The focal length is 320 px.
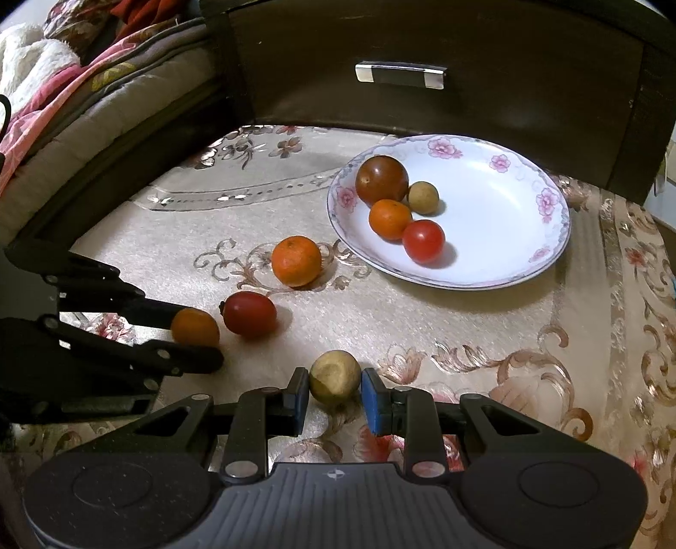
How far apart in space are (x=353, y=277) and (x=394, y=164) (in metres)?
0.09

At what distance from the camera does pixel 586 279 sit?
0.18m

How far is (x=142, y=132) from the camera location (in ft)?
1.11

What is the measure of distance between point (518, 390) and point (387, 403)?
103 millimetres

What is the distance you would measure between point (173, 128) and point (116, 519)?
0.47 metres

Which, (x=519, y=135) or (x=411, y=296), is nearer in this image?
(x=411, y=296)

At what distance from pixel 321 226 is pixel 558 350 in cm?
20.2

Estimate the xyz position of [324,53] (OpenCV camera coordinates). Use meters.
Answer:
(-0.015, -0.246, 0.292)

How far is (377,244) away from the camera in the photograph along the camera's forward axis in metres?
0.22

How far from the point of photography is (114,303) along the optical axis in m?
0.16

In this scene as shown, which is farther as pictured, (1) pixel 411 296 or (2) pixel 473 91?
(2) pixel 473 91

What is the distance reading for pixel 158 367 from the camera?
132 millimetres

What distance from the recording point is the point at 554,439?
0.06 meters

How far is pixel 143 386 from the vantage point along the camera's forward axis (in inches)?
4.71

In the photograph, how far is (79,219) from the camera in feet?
0.93

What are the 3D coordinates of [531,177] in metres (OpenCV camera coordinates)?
(0.161, -0.084, 0.223)

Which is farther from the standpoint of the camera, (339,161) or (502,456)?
(339,161)

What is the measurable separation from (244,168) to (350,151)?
125mm

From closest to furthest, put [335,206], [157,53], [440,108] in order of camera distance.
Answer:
[335,206] < [440,108] < [157,53]

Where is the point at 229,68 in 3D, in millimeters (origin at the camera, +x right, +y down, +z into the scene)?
(-150, -291, 360)

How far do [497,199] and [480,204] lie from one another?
1.8 centimetres

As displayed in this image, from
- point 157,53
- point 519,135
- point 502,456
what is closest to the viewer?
point 502,456

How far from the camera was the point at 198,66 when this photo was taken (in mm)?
361
